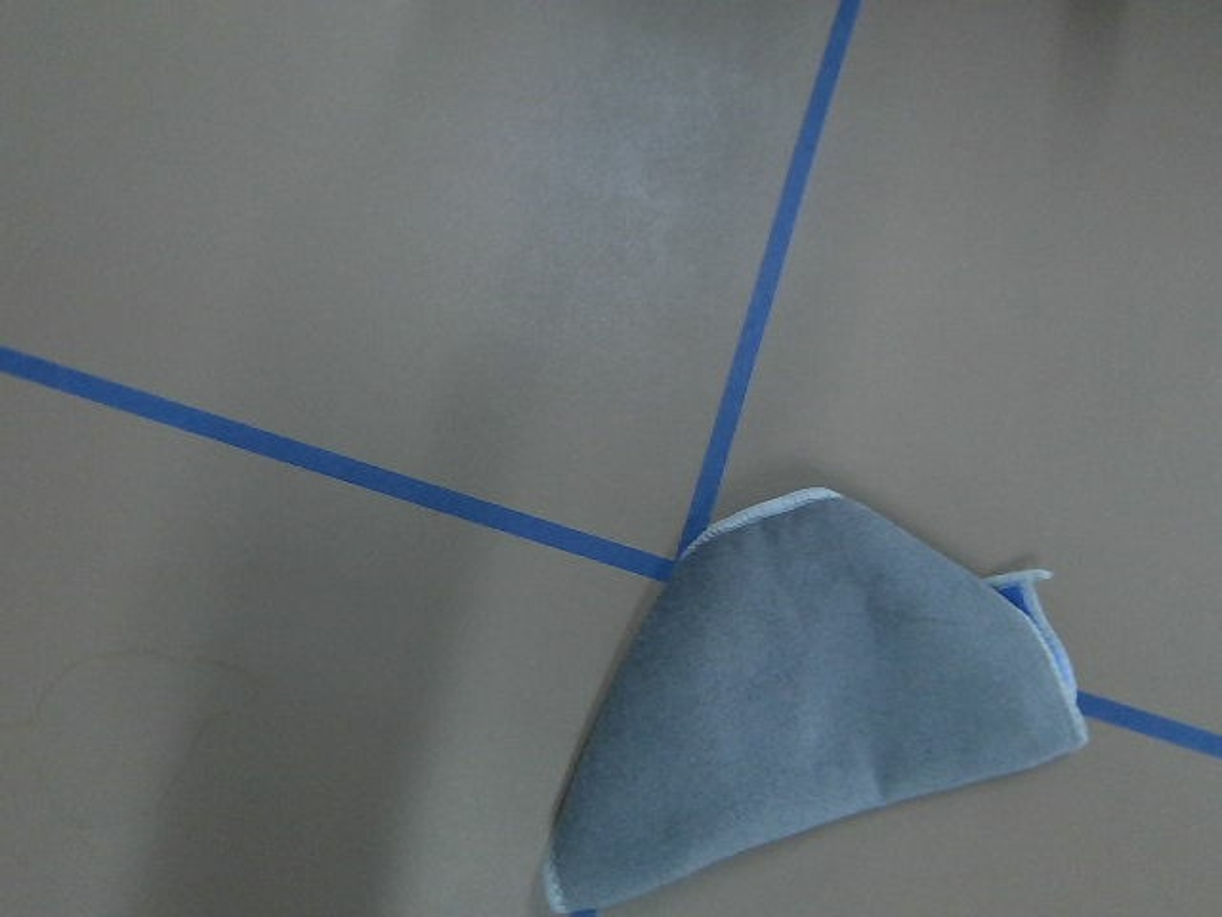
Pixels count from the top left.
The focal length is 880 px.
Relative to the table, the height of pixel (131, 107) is 0.0 cm.
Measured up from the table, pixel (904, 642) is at 1.7 cm.
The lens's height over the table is 38.1 cm.
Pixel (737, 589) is 2.1 cm above the table.
